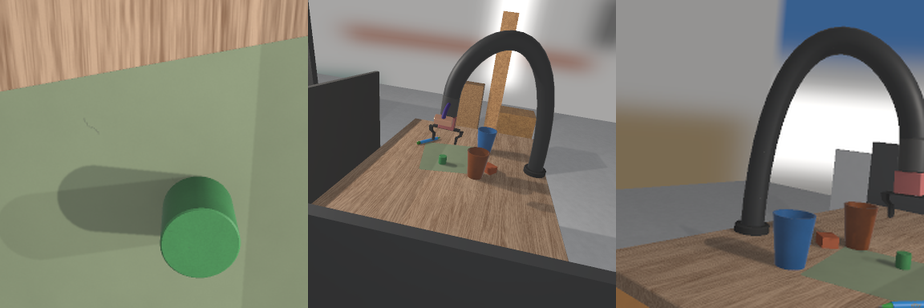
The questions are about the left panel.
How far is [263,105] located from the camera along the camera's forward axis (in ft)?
0.671

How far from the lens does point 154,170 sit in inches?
8.55

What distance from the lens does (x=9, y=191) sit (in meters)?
0.224

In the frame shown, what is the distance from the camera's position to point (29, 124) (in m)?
0.213

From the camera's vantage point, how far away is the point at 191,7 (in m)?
0.193

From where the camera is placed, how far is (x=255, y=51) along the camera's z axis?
0.197 meters
